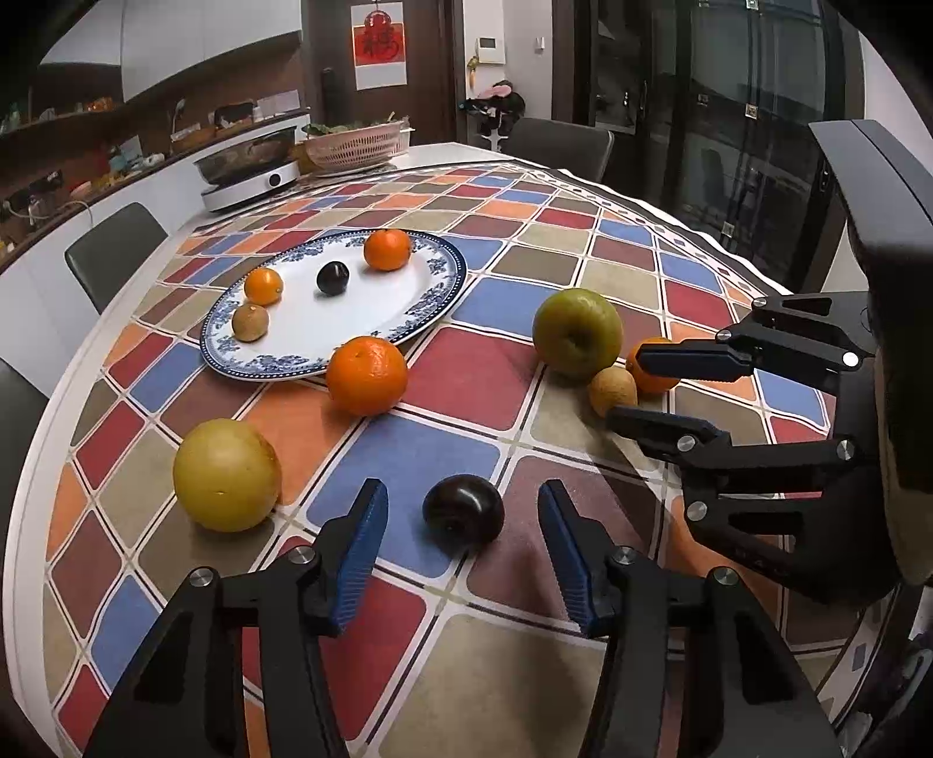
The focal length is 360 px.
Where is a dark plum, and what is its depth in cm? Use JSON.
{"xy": [464, 513], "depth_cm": 11.9}
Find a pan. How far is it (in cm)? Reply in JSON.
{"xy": [248, 155], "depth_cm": 52.2}
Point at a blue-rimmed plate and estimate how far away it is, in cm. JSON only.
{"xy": [446, 286], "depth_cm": 24.2}
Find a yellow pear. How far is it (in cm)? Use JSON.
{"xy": [226, 476], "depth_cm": 11.2}
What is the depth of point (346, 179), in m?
0.621
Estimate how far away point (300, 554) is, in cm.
7.6
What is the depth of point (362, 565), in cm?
8.9
